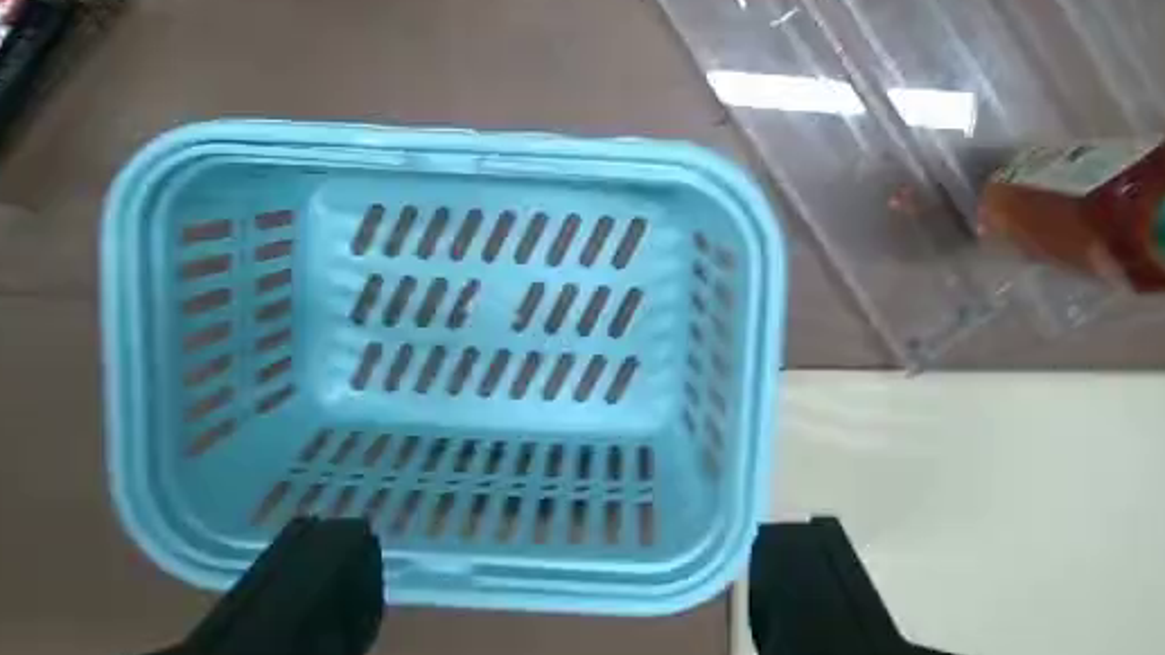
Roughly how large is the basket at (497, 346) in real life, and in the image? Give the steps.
True size ≈ 31.9 cm
Opposite edges: (105, 349), (774, 385)
Size in the image = √((774 − 105)² + (385 − 349)²) = 670 px
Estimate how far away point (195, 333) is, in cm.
46.1
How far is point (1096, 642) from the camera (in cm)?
62.2
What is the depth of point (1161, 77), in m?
0.567
